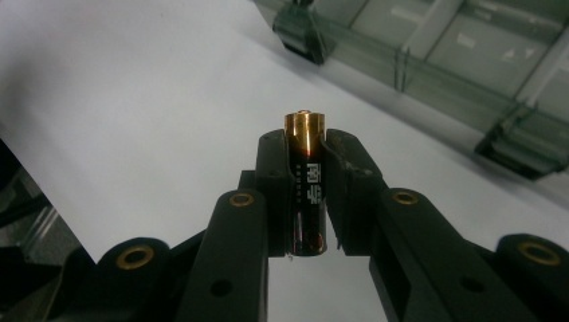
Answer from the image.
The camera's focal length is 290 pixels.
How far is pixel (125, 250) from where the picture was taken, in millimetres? 61 millimetres
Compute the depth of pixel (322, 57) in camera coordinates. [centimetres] 16.3 centimetres
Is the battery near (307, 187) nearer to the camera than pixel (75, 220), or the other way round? the battery near (307, 187)
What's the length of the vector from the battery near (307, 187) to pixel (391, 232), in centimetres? 3.4 centimetres
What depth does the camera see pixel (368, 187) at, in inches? 3.1 inches
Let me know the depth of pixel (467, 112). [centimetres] 12.6 centimetres
